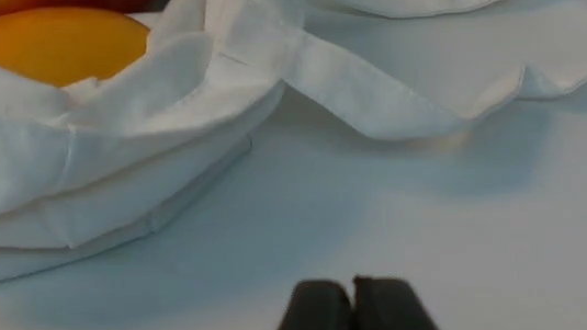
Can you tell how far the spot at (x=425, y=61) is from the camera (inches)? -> 17.4
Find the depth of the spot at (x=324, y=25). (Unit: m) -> 0.457
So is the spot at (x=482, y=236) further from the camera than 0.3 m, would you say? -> yes
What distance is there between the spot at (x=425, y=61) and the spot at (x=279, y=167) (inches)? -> 4.4
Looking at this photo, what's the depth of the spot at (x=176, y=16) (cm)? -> 32.0
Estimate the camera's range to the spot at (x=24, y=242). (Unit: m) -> 0.261
